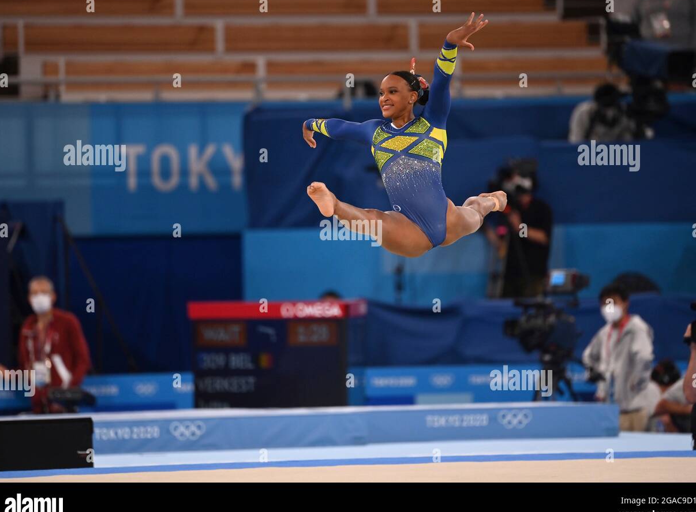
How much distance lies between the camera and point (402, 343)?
9841 mm

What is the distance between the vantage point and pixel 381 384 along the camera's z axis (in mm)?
9700

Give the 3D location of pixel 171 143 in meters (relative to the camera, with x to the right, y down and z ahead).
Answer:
(-1.87, -1.19, 11.31)

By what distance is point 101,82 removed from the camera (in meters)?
11.0

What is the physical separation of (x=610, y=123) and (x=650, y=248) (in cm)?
127

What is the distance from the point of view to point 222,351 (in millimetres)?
8533

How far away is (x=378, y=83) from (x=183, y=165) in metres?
2.25

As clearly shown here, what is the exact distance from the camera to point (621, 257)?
33.9 ft

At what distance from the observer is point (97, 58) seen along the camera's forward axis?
41.4 ft

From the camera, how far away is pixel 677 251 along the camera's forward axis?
10359mm

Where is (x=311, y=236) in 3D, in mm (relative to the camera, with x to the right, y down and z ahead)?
(-353, -189, 10298)

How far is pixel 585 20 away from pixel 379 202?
16.9 feet

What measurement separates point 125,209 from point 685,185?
5.73m

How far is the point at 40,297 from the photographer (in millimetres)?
9006

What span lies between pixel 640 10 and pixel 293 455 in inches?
238

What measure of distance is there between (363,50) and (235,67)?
1.59 metres

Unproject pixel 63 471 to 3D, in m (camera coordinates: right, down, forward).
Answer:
(-1.52, 1.16, 5.72)

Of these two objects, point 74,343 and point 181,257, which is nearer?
point 74,343

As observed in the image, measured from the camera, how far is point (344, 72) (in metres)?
12.8
